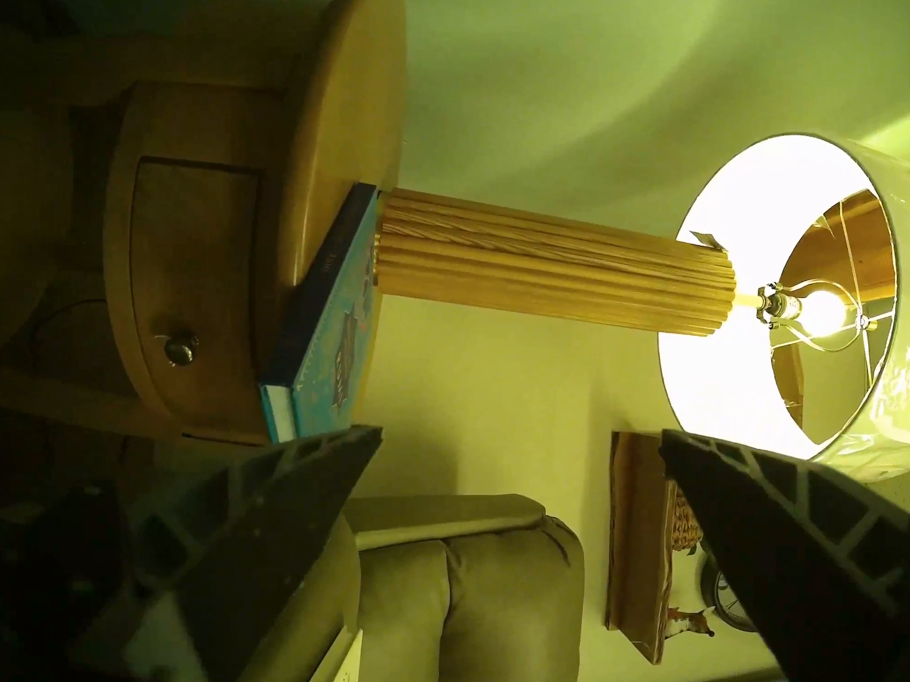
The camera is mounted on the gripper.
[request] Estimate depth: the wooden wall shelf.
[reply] 126.5 centimetres.
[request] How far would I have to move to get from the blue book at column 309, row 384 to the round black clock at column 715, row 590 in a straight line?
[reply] 159.8 centimetres.
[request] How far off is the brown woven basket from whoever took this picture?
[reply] 121.4 centimetres.
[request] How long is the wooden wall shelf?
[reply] 60.4 centimetres.
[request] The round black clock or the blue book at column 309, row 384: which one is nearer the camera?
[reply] The blue book.
